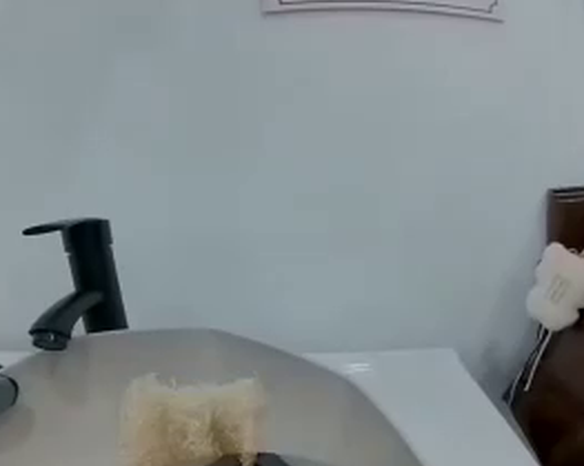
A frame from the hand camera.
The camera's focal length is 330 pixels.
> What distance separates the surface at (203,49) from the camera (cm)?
33.1 centimeters
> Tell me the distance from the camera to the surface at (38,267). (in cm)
35.6 centimeters
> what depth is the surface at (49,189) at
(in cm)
34.6 centimeters
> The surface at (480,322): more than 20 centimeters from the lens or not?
yes
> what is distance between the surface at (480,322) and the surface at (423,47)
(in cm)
30.5 centimeters
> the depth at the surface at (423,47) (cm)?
32.8 centimeters
